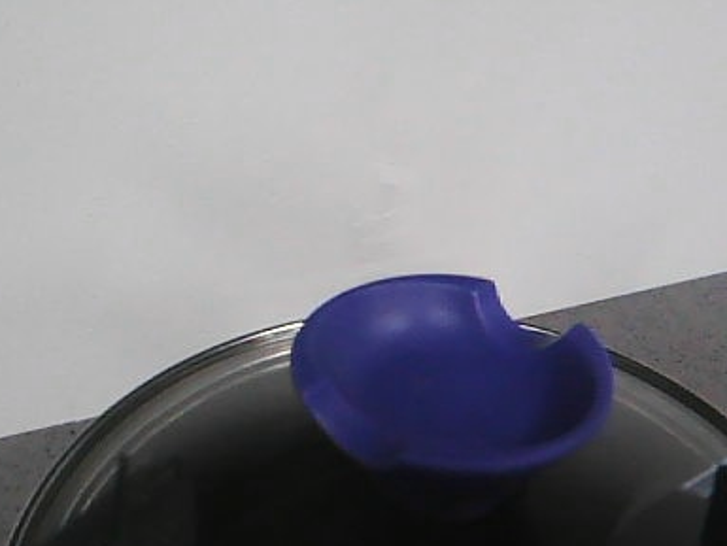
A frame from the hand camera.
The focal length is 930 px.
deeper object, the blue bowl-shaped knob at pixel (450,373) vs pixel (187,80): Pixel (187,80).
the blue bowl-shaped knob at pixel (450,373) to pixel (614,465) straight line: 3 in.
closest between pixel (195,409) and pixel (463,290): Pixel (463,290).
pixel (574,153) camera distance: 20 in.
